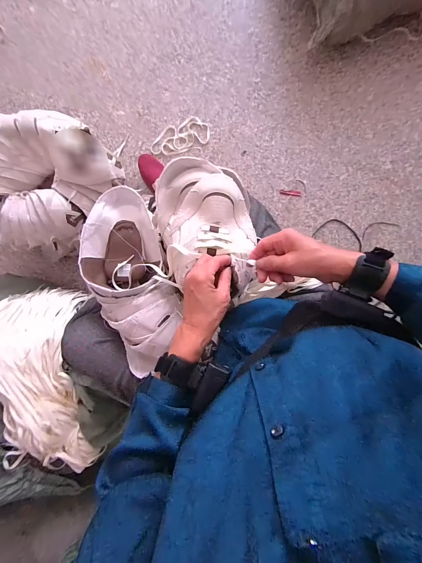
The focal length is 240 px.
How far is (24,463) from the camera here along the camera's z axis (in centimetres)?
60.0

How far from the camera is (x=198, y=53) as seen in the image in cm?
87.8

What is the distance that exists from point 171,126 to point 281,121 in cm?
39.4

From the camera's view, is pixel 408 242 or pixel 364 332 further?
pixel 408 242

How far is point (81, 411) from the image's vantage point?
2.007ft

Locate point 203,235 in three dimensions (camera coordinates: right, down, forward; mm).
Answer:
(-12, -74, 394)

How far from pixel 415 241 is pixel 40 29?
1.568 m

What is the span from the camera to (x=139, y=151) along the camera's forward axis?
2.961 feet

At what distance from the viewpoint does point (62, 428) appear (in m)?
0.612

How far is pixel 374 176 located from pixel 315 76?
0.401 metres

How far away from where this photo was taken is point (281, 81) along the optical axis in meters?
0.847

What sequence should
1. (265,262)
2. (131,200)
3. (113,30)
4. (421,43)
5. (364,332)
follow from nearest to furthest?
(364,332)
(265,262)
(131,200)
(421,43)
(113,30)

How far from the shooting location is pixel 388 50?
827 mm

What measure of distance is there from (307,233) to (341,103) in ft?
1.490

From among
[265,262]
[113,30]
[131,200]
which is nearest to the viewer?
[265,262]

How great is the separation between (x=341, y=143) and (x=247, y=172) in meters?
0.328

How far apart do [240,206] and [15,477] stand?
0.824 m

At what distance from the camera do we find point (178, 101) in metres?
0.887

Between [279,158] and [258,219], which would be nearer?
[258,219]

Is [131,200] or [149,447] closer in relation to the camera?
[149,447]

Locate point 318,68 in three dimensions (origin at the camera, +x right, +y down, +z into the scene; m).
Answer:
(0.371, -0.737, 0.844)

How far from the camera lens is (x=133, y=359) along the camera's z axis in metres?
0.471

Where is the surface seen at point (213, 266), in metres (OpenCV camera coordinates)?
(0.004, -0.022, 0.356)
